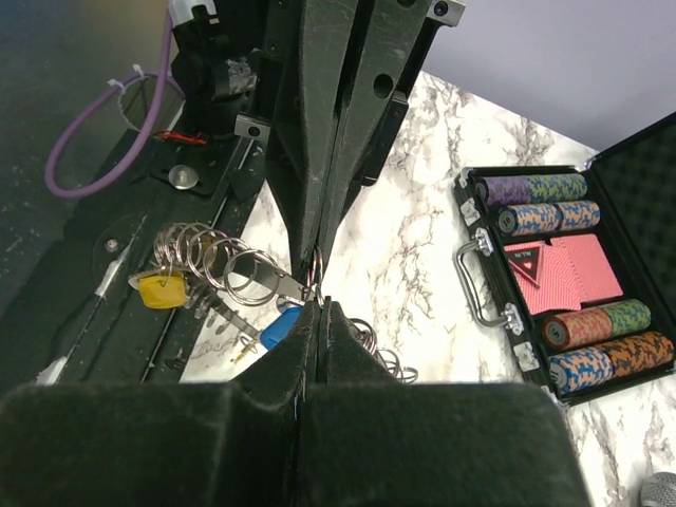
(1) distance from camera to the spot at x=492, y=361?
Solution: 46.3 centimeters
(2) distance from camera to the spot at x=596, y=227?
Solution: 56.5 centimeters
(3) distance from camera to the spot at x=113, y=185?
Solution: 41.9 centimeters
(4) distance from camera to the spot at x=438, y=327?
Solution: 46.2 centimeters
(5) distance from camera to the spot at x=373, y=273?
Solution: 46.7 centimeters
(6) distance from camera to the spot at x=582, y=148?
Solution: 68.0 centimeters
